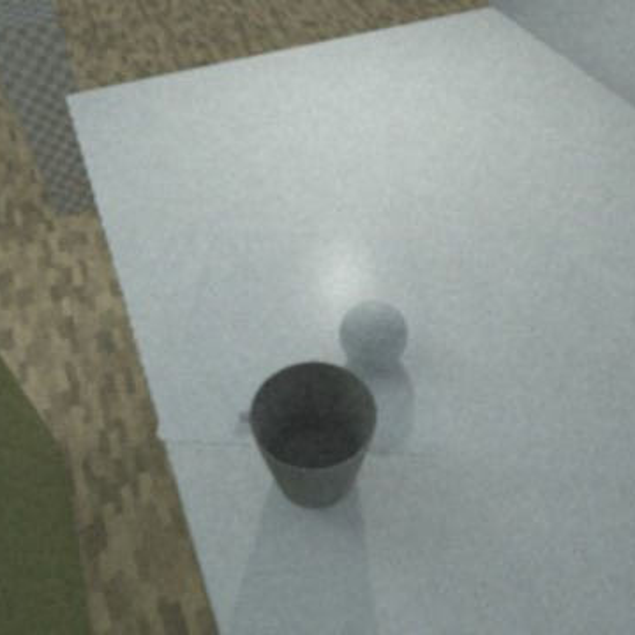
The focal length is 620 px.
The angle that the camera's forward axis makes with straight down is 41°.
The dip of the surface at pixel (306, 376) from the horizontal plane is 83°.
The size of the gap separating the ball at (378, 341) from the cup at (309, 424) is 2.5 in.
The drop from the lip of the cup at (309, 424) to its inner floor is 3.4 in.
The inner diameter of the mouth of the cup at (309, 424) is 3.8 in.
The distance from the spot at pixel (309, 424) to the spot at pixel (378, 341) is 3.8 in.
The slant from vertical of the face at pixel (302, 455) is 90°.
